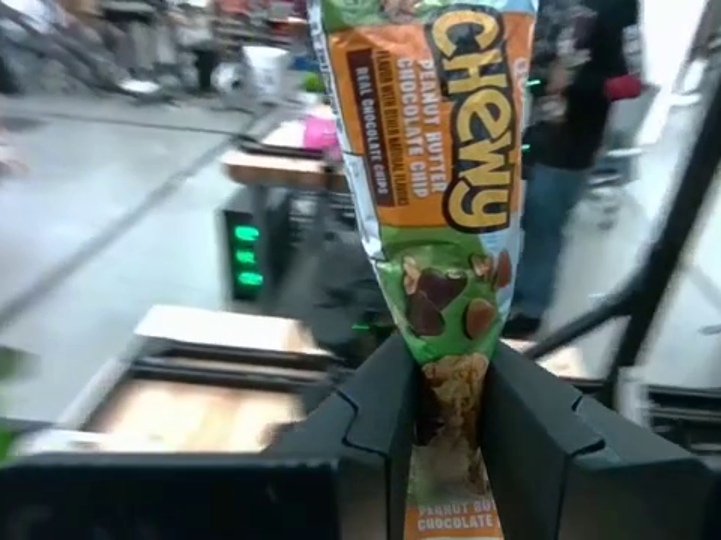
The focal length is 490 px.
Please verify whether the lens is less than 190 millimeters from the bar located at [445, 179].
yes
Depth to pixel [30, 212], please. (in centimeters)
341.1
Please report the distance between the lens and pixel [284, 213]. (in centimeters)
255.9
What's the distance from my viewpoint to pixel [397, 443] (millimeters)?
65
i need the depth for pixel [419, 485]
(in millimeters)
95
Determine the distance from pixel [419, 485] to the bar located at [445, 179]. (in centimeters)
6.0
